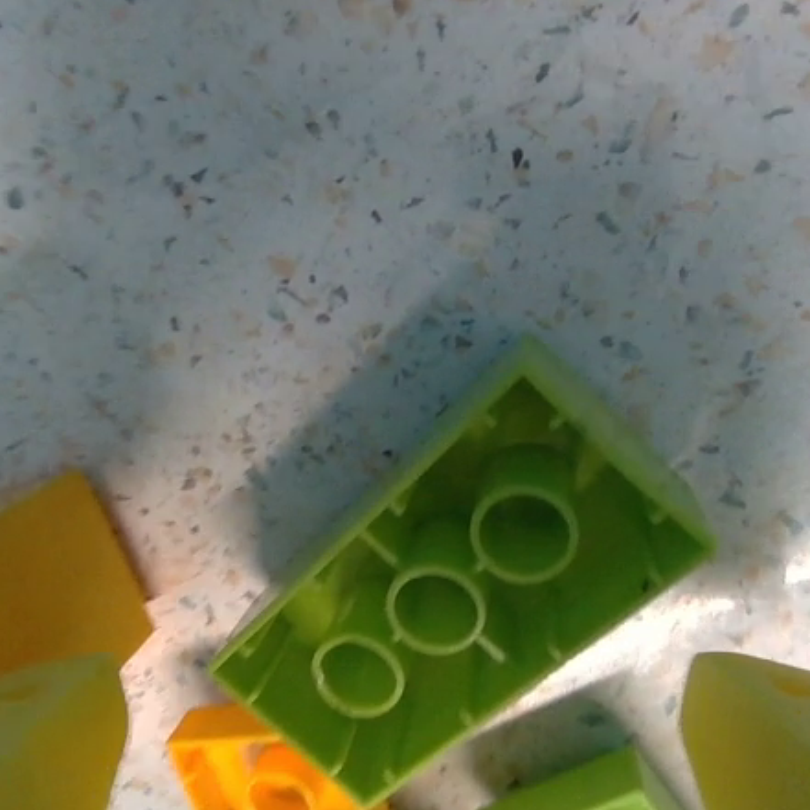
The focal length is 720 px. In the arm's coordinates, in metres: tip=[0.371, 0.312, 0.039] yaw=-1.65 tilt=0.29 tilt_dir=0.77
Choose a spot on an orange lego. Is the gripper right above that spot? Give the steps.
Orange lego: pixel (265, 803)
Spot straight below the gripper: (407, 678)
Gap right in the image ~ -0.029 m
Gap up in the image ~ -0.039 m
Image right, in the arm's axes = (cos(yaw), sin(yaw)) = (cos(-1.65), sin(-1.65)) = (-0.079, -0.997)
Image up, in the arm's axes = (-sin(yaw), cos(yaw)) = (0.997, -0.079)
Move = gap right * image right + gap up * image up = -0.029 * (-0.079, -0.997) + (-0.039) * (0.997, -0.079) = (-0.037, 0.032) m
Target = tip + move = (0.371, 0.312) + (-0.037, 0.032) = (0.334, 0.344) m
Distance to move = sqrt((-0.037)**2 + 0.032**2) = 0.049 m
Lined up (within 0.02 m)? 0.049 >= 0.02, so no
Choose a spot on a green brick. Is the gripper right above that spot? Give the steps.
Green brick: pixel (533, 522)
Spot straight below the gripper: (407, 678)
Gap right in the image ~ 0.015 m
Gap up in the image ~ 0.021 m
Image right, in the arm's axes = (cos(yaw), sin(yaw)) = (cos(-1.65), sin(-1.65)) = (-0.079, -0.997)
Image up, in the arm's axes = (-sin(yaw), cos(yaw)) = (0.997, -0.079)
Move = gap right * image right + gap up * image up = 0.015 * (-0.079, -0.997) + 0.021 * (0.997, -0.079) = (0.020, -0.017) m
Target = tip + move = (0.371, 0.312) + (0.020, -0.017) = (0.391, 0.295) m
Distance to move = sqrt(0.020**2 + (-0.017)**2) = 0.026 m
Lined up (within 0.02 m)? 0.026 >= 0.02, so no
